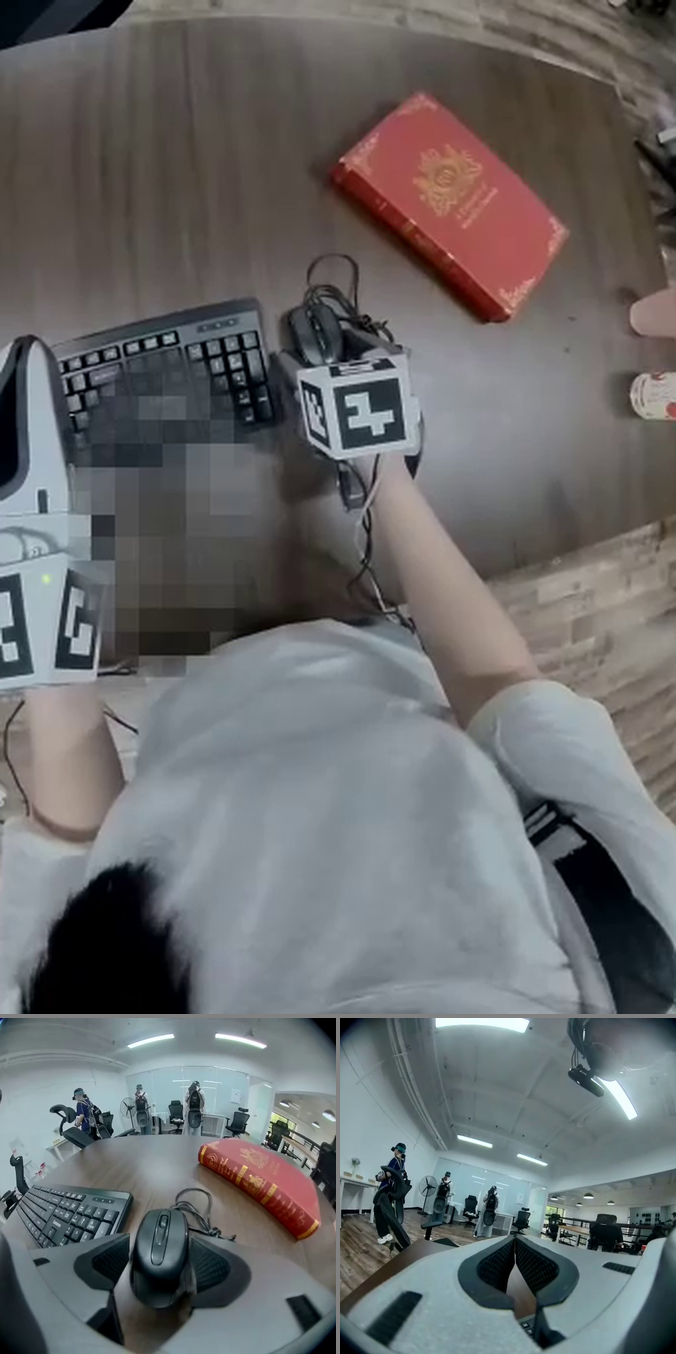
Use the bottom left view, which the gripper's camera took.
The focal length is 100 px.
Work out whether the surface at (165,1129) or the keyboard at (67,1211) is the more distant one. Farther: the surface at (165,1129)
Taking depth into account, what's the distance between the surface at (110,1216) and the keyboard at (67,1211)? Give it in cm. That's roughly 8.6 cm.
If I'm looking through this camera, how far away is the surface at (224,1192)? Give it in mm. About 173 mm from the camera.
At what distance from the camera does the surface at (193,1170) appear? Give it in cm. It's 22.4 cm away.
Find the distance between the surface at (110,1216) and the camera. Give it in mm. Approximately 112 mm.
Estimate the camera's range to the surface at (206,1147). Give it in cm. 21.2 cm, roughly.
